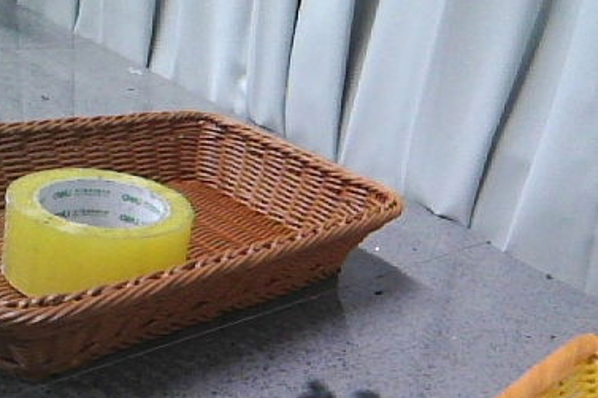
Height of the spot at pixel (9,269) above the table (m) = 0.024
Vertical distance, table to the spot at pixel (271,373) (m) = 0.000
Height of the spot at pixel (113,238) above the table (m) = 0.065
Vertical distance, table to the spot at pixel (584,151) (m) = 0.121
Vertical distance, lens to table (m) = 0.260
